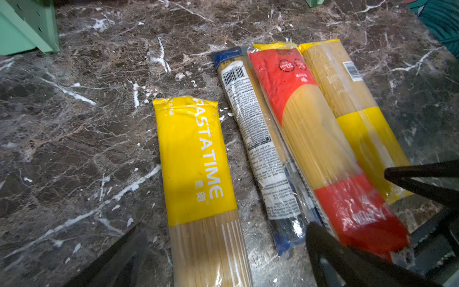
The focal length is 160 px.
To move the blue-ended pack at pixel (x=292, y=210) onto the spot of the yellow PASTATIME pack at pixel (x=196, y=176) by the shortest path, which way does it go in the image, right or left?
(A) left
(B) right
(A)
Approaching the blue-ended pack at pixel (x=292, y=210) to sweep it over to the yellow PASTATIME pack at pixel (x=196, y=176): come at it from the left or right, in camera terms?
(A) right
(B) left
(A)
